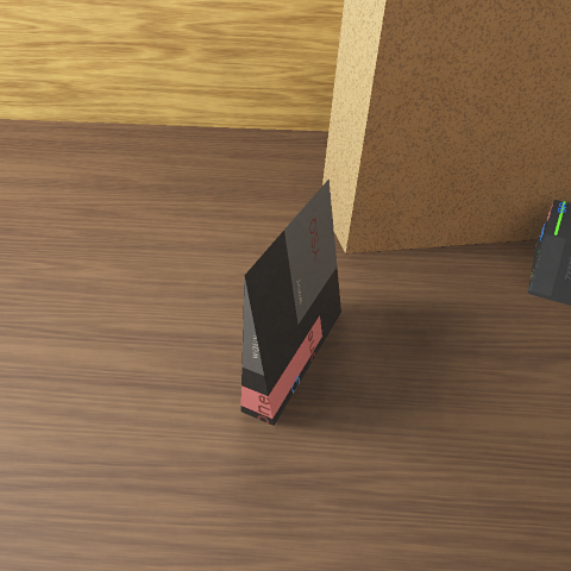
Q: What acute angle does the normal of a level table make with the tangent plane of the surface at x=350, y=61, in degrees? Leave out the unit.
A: 0
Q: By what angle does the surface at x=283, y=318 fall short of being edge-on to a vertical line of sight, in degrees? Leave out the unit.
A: 12
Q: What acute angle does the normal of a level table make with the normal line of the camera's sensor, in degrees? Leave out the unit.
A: 52
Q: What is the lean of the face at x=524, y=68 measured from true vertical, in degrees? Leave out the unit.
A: 0
